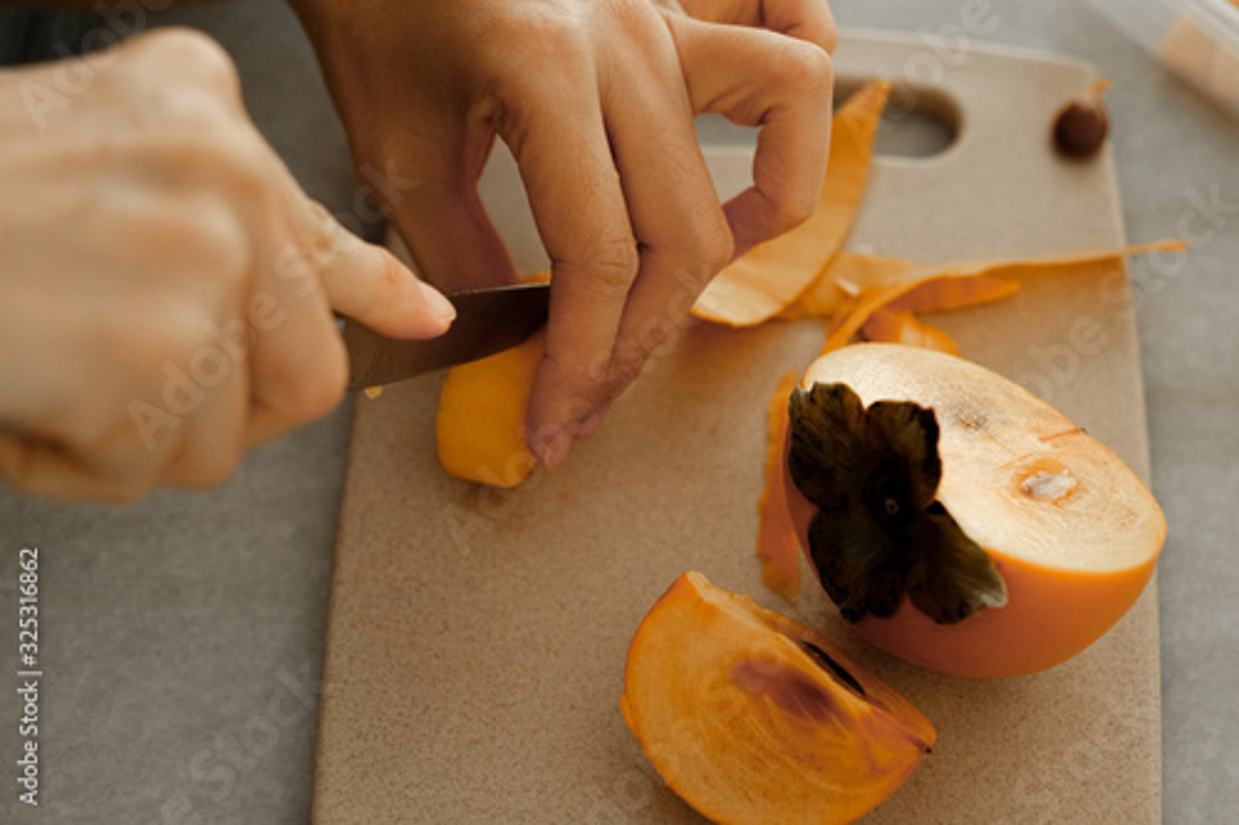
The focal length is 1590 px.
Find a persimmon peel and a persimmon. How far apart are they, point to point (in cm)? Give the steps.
Persimmon peel: pixel (811, 236), depth ≈ 37.4 cm
Persimmon: pixel (960, 514), depth ≈ 28.6 cm
Offset in the image plane ≈ 6.2 cm
Depth offset = 37.4 - 28.6 = 8.8 cm
Straight-line distance = √(offset in the image plane² + depth offset²) = √(6.2² + 8.8²) = 10.8 cm
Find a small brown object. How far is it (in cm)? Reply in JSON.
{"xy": [1081, 125], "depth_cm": 39.4}
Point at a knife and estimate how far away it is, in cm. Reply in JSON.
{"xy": [452, 345], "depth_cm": 31.2}
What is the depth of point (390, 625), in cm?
32.5
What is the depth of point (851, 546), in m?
0.292
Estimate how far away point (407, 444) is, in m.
0.348
